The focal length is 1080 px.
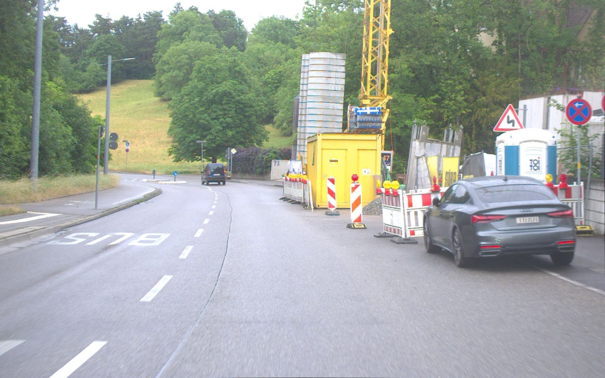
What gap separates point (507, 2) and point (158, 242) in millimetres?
37887

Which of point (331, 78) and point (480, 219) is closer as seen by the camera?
point (480, 219)

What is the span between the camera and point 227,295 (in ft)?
42.8

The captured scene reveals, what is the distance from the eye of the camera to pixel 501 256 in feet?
53.1

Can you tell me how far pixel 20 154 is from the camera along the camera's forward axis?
43849 millimetres

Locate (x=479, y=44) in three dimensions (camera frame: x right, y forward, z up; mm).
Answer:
(9154, 55240, 7152)

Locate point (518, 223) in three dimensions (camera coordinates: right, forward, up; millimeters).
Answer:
(3196, 15864, -563)

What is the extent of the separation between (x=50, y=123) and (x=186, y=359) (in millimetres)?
43470

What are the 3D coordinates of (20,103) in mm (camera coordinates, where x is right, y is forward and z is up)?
(-11058, 42612, 3192)

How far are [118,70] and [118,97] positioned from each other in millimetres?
1898

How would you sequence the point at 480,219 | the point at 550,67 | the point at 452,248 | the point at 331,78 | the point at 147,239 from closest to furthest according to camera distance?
the point at 480,219 → the point at 452,248 → the point at 147,239 → the point at 331,78 → the point at 550,67

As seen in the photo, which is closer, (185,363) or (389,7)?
(185,363)

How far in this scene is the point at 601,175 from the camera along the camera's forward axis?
24.8 m

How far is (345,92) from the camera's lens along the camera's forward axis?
1912 inches

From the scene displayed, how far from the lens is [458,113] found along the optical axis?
182 feet

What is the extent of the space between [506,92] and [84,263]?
42.5 metres

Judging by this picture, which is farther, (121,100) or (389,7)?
(121,100)

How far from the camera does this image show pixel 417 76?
6084 centimetres

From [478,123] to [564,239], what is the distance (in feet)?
132

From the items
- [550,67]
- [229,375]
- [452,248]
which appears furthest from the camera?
[550,67]

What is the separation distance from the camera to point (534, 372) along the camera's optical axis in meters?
8.30

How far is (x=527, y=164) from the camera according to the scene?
24.2 m

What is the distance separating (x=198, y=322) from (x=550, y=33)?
158ft
